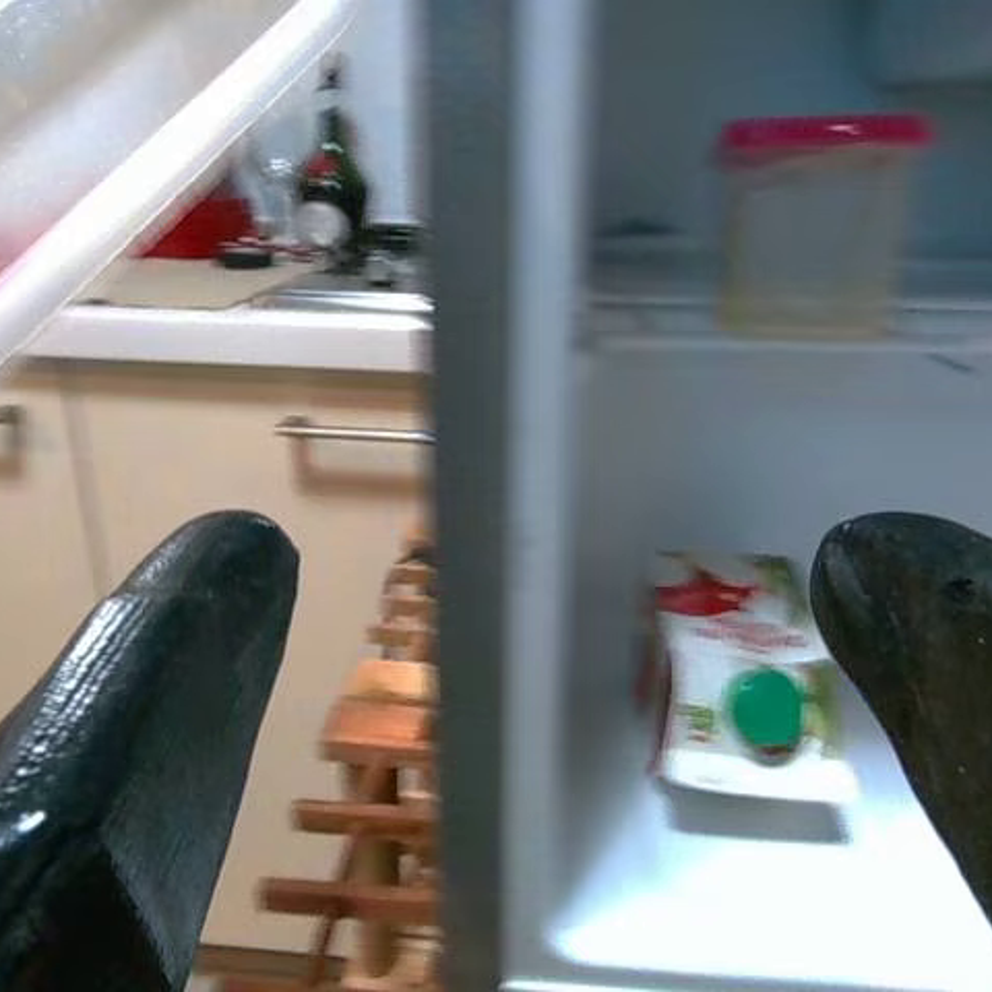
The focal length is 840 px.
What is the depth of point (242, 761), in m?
0.085
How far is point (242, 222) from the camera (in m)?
1.029
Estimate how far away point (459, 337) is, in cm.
22.4
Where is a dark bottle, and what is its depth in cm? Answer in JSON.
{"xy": [331, 191], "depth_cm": 103.1}
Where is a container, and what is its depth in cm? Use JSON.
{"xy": [817, 184], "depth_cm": 29.1}
